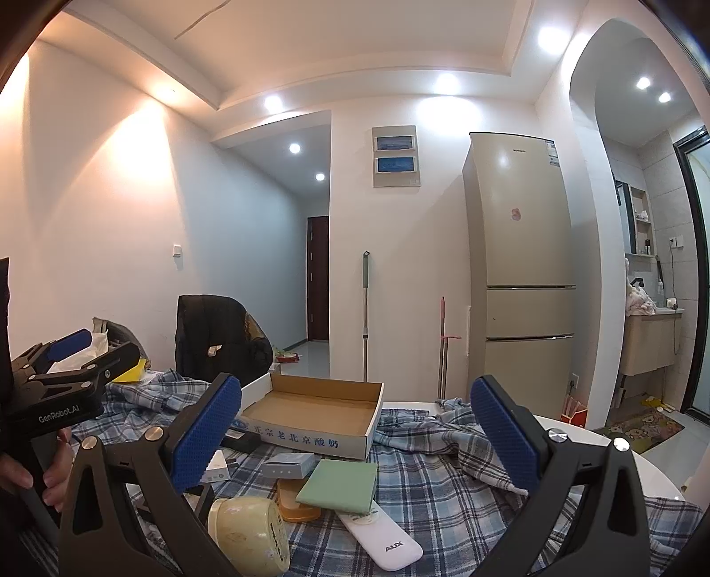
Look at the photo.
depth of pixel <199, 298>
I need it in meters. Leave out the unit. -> 1.496
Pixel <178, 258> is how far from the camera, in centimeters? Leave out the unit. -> 191.2
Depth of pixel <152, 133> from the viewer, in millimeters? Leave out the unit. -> 1402
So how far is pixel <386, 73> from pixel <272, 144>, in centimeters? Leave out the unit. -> 148.9
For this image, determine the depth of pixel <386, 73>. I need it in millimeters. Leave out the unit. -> 1456
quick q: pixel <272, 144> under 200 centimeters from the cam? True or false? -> false
